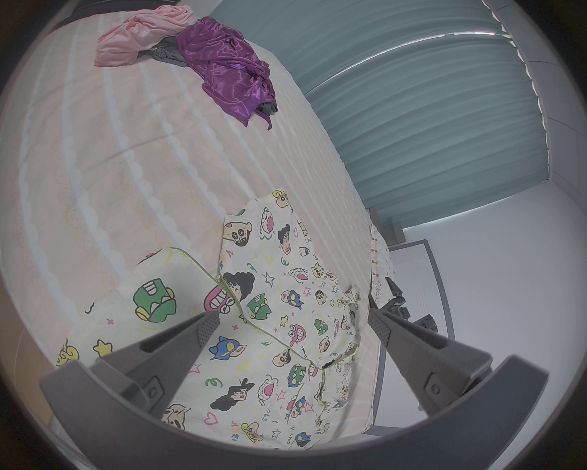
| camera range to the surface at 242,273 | 209 millimeters |
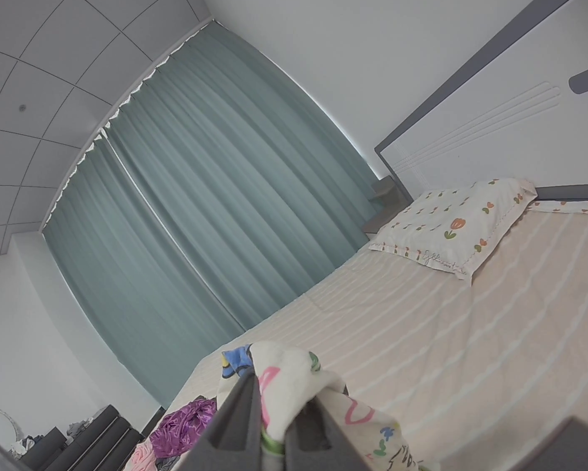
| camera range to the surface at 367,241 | 1696 millimeters |
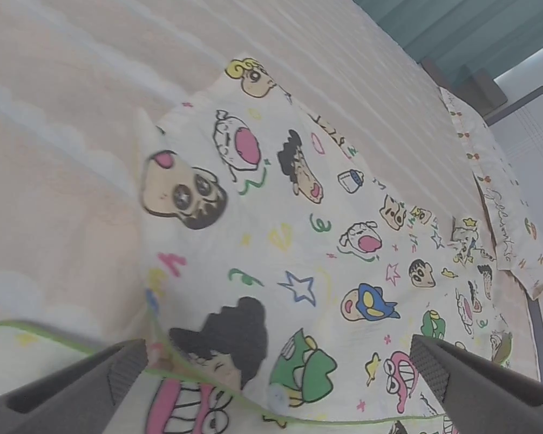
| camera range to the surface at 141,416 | 92 millimeters |
